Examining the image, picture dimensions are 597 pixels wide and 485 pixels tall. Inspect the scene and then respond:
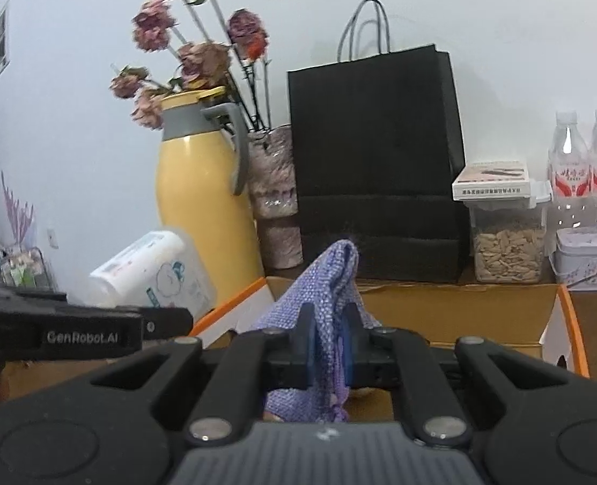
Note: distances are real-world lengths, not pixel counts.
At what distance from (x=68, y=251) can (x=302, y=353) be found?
1.63 meters

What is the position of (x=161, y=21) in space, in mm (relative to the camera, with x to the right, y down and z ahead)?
(-221, -336, 527)

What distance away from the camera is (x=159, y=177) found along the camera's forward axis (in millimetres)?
553

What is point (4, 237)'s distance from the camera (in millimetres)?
1971

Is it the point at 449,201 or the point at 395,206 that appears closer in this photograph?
the point at 449,201

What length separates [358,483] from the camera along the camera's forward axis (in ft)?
0.15

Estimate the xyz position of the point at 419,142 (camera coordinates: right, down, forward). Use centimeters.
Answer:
(15.9, -13.2, 50.2)

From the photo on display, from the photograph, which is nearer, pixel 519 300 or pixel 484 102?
pixel 519 300

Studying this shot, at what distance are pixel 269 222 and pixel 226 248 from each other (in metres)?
0.13

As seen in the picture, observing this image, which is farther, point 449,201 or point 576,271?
point 449,201

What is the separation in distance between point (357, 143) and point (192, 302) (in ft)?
1.30

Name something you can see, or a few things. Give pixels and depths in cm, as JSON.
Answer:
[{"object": "box", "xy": [568, 328], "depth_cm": 25.7}, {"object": "purple woven cloth", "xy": [325, 285], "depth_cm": 13.3}]

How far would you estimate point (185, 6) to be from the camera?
2.449 feet

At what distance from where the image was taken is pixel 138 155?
3.292 feet

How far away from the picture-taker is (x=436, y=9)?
524 millimetres

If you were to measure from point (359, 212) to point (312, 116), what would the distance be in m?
0.16

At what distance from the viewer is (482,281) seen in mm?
511

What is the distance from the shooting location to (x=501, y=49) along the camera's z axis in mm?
494
